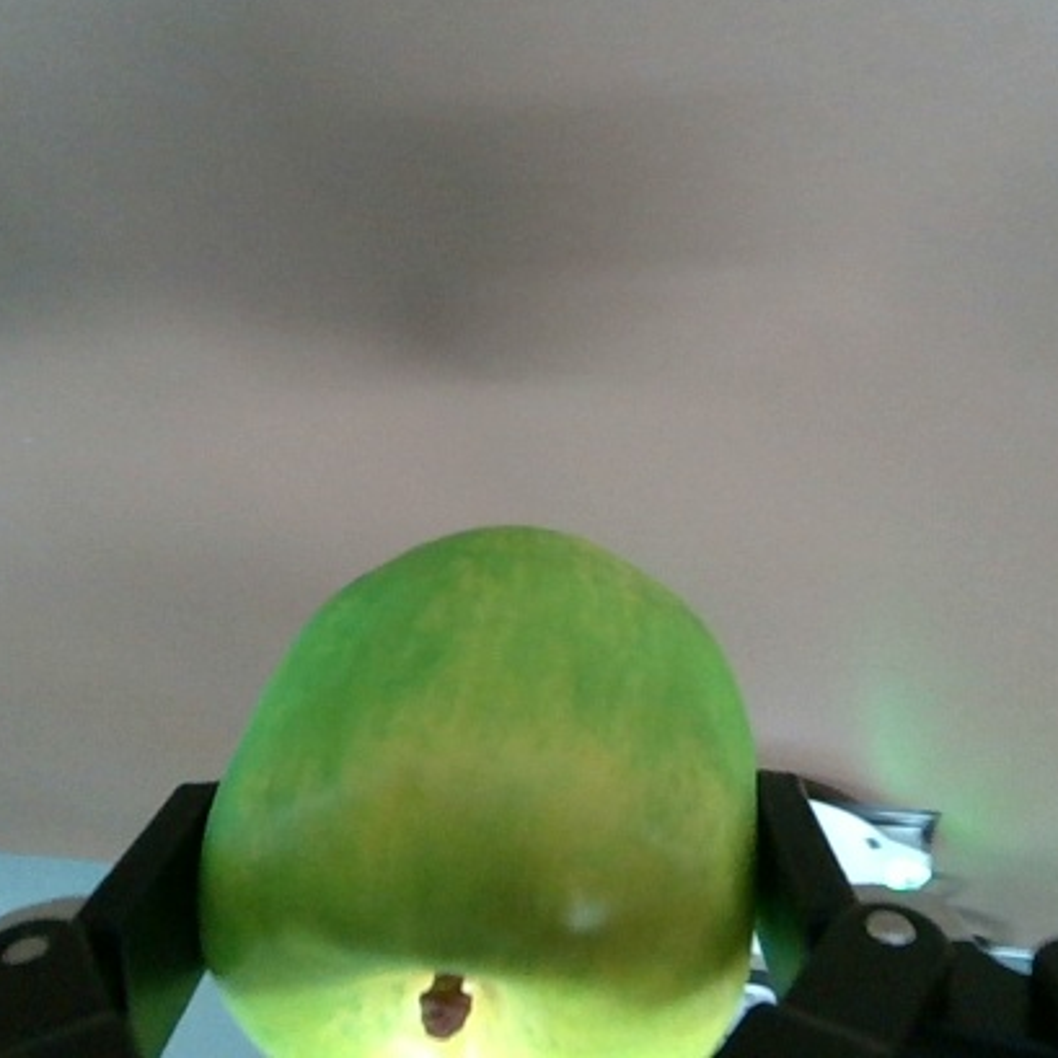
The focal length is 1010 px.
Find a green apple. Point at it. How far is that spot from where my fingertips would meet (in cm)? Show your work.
Where the fingertips would meet: at (488, 805), depth ≈ 16.4 cm
Green apple: at (482, 831), depth ≈ 11.6 cm
Ahead = object depth − fingertip depth = 11.6 − 16.4 = -4.8 cm
Right of the fingertips ≈ 0.2 cm
Down from the fingertips ≈ -1.4 cm
Total distance = √(ahead² + right² + down²) = √((-4.8)² + 0.2² + (-1.4)²) = 5.0 cm
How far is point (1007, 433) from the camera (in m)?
0.326
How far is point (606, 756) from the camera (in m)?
0.123
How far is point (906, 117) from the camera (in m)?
0.253
